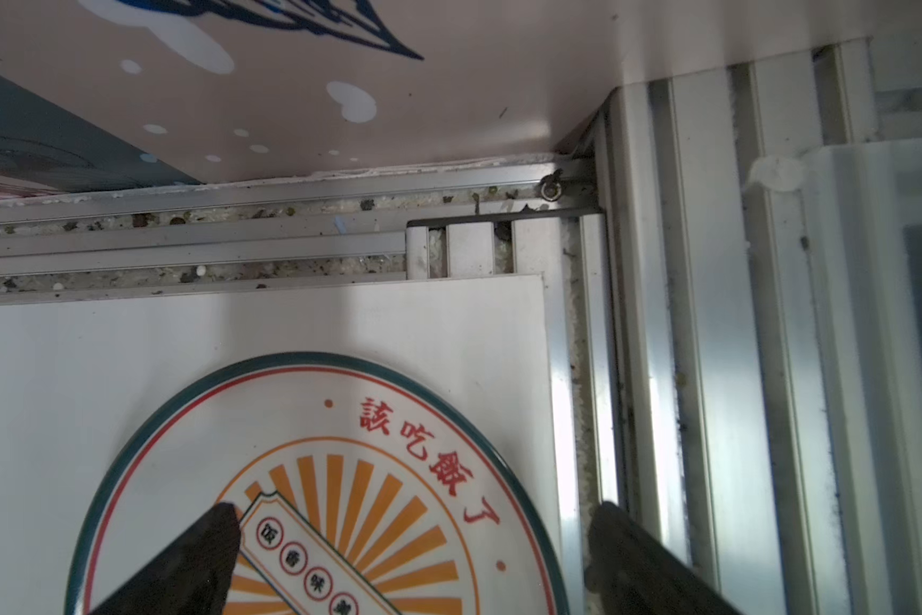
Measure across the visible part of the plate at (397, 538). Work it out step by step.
Physical size ≈ 17.1 cm
Opposite edges: (95, 496), (527, 496)
Size in the image = 527 − 95 = 432 px
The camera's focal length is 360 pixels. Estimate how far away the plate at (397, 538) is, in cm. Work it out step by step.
Depth = focal length × physical size ÷ size in the image = 360 × 17.1 ÷ 432 = 14.3 cm
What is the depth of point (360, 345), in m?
0.145
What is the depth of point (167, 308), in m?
0.158
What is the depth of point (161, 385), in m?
0.155
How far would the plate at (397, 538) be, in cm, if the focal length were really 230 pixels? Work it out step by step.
Depth = focal length × physical size ÷ size in the image = 230 × 17.1 ÷ 432 = 9.1 cm
